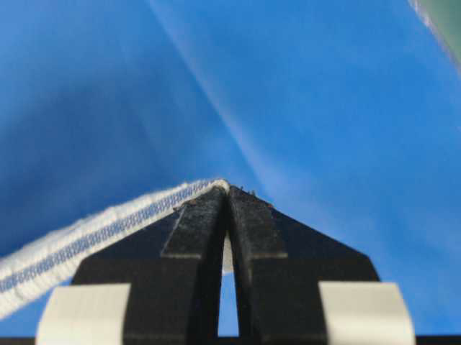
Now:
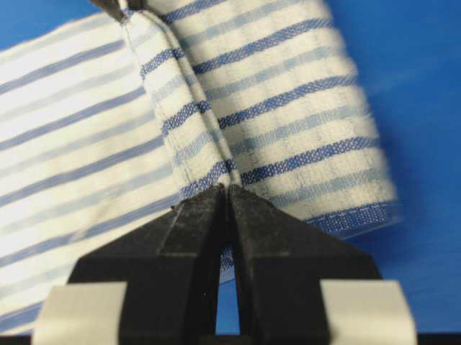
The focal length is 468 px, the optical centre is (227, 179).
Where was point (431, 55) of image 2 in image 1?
[201, 163]
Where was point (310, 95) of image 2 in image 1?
[125, 204]
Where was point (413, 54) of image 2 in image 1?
[190, 163]
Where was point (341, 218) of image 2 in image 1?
hidden
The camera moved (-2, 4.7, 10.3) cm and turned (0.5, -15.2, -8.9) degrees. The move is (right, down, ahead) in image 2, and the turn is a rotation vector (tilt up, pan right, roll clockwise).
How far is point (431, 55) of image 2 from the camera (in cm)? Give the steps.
Same point in image 1: (201, 163)
Lens distortion: small
With the camera's turn undone = (201, 163) rotated by (-0.5, 15.2, 8.9) degrees = (329, 173)
Disparity in y = 173 - 55 = 118 px
Pixels from centre = 173 - 179 = -6 px
Depth = (focal length × move down - pixels from centre × move ahead) / disparity = (468 × 4.7 - (-6) × 10.3) / 118 = (2199.6 - (-61.8)) / 118 = 2261.4 / 118 = 19.2 cm
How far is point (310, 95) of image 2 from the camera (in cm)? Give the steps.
Same point in image 1: (125, 204)
Lens distortion: small
With the camera's turn undone = (125, 204) rotated by (-0.5, 15.2, 8.9) degrees = (247, 201)
Disparity in y = 201 - 95 = 106 px
Pixels from centre = 201 - 179 = 22 px
Depth = (focal length × move down - pixels from centre × move ahead) / disparity = (468 × 4.7 - 22 × 10.3) / 106 = (2199.6 - 226.6) / 106 = 1973 / 106 = 18.6 cm
